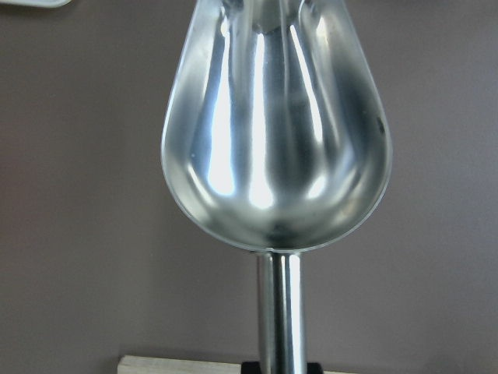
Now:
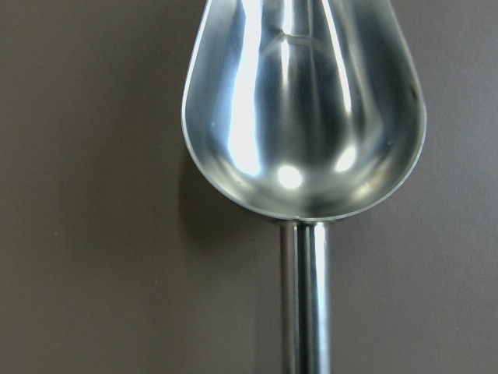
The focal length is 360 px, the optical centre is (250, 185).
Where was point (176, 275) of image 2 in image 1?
[202, 268]
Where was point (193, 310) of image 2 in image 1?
[207, 284]
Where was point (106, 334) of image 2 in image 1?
[166, 287]
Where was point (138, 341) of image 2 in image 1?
[180, 292]
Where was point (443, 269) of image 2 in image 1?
[323, 288]
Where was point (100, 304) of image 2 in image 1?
[165, 274]
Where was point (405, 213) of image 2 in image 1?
[313, 260]
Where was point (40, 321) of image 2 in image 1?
[136, 276]
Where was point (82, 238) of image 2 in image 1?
[160, 243]
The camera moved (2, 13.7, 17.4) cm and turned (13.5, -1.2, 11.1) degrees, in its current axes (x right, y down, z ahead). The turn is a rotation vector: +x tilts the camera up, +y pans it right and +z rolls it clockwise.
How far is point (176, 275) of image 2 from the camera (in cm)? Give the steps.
In image 1: (202, 268)
Lens distortion: small
Without the rotation = (202, 268) rotated by (-13.5, 1.2, -11.1) degrees = (233, 372)
Shift in y = 372 - 275 = 97 px
Pixels from centre = 372 - 185 = 187 px
Depth = (focal length * move down - pixels from centre * move ahead) / shift = (360 * 13.7 - 187 * 17.4) / 97 = (4932 - 3253.8) / 97 = 1678.2 / 97 = 17.3 cm
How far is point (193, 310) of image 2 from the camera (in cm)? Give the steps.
In image 1: (207, 284)
Lens distortion: small
Without the rotation = (207, 284) rotated by (-13.5, 1.2, -11.1) degrees = (241, 389)
Shift in y = 389 - 310 = 79 px
Pixels from centre = 389 - 185 = 204 px
Depth = (focal length * move down - pixels from centre * move ahead) / shift = (360 * 13.7 - 204 * 17.4) / 79 = (4932 - 3549.6) / 79 = 1382.4 / 79 = 17.5 cm
